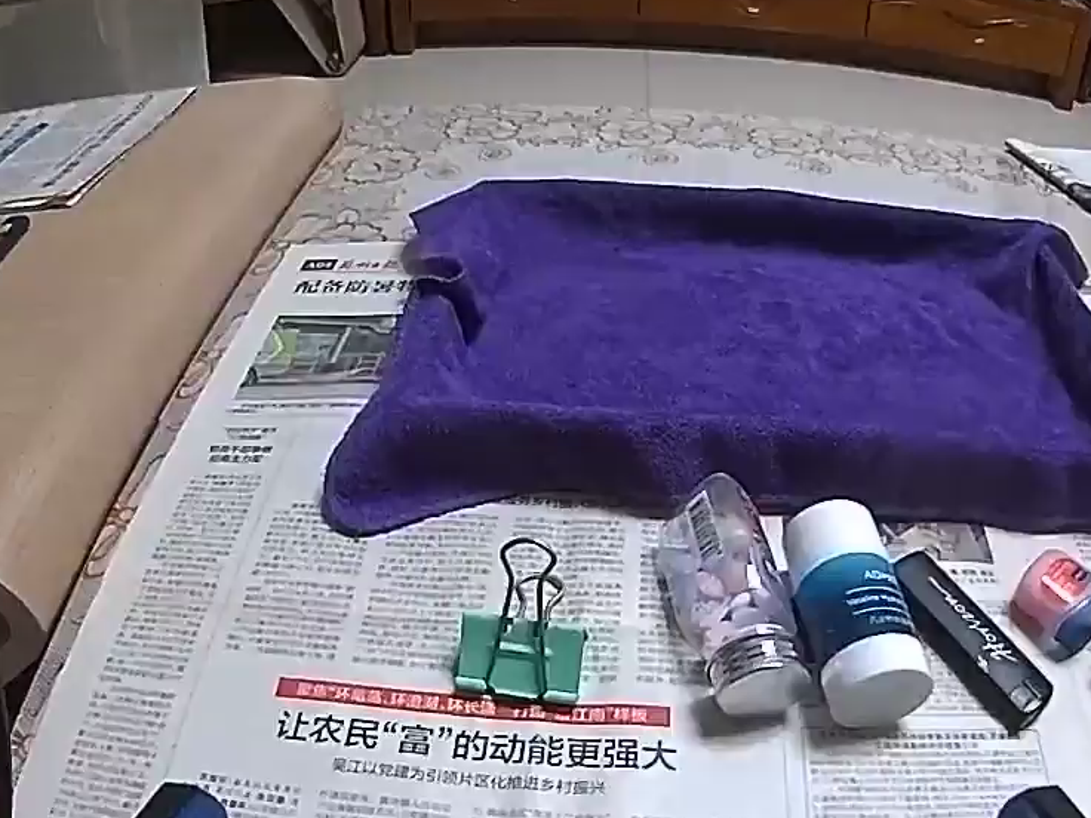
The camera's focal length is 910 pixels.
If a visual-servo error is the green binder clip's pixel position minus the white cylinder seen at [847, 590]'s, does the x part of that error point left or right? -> left
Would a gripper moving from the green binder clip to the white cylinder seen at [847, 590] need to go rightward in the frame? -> yes
